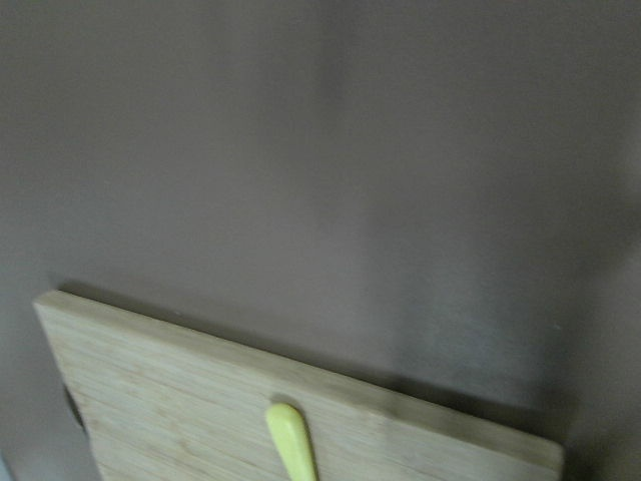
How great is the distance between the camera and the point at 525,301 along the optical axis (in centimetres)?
19.0

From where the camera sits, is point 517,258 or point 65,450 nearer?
point 517,258

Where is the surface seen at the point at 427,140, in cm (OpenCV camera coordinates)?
(4.0, -3.7, 17.6)

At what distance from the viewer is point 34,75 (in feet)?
0.798

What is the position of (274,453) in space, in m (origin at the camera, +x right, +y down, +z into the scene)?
(-0.029, 0.131, 0.283)

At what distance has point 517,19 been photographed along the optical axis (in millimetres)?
147

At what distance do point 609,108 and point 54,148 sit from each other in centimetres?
27.0

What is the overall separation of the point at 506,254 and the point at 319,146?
8.7cm

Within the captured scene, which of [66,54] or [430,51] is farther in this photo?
[66,54]

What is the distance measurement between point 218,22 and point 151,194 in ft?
0.331

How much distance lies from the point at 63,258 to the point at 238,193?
16.0 centimetres

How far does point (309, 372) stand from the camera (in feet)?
0.829

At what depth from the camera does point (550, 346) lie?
19.5 cm

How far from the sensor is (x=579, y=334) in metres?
0.187

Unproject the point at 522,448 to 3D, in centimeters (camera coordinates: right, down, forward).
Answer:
(9.3, 9.7, 21.3)

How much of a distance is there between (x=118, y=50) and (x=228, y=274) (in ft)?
0.397

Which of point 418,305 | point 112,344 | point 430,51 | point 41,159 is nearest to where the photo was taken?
point 430,51

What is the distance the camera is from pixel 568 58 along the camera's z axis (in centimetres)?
14.6

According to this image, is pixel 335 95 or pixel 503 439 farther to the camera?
pixel 503 439

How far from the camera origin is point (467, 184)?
178 millimetres

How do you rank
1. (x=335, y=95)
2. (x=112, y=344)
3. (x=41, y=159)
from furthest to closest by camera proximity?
(x=112, y=344) > (x=41, y=159) > (x=335, y=95)

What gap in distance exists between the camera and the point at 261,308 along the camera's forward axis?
0.834 ft

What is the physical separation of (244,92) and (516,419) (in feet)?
0.640
